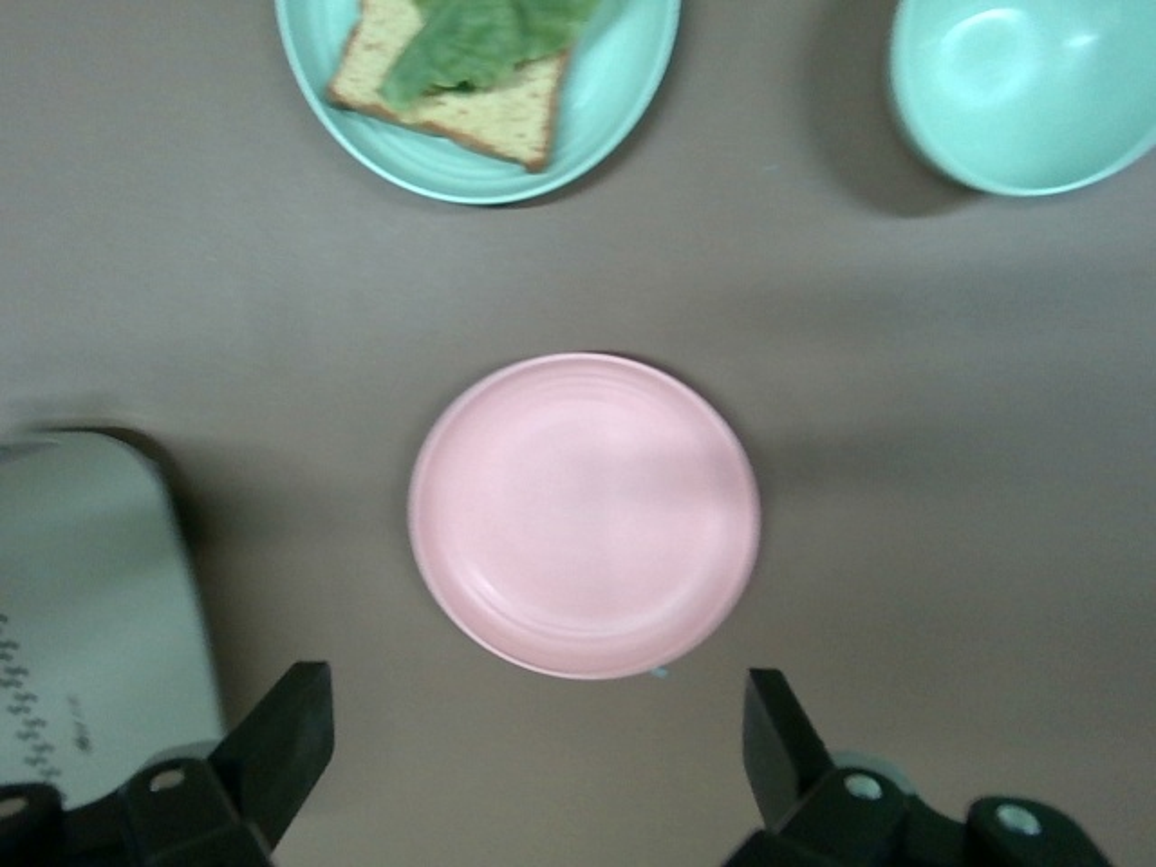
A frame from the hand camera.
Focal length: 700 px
Would the robot find the pink plate at (584, 495) too wide for its fingers, which open to 10 cm? -> yes
Vertically in the image, from the pink plate at (584, 495) to the light blue plate at (620, 62): up or down? -> up
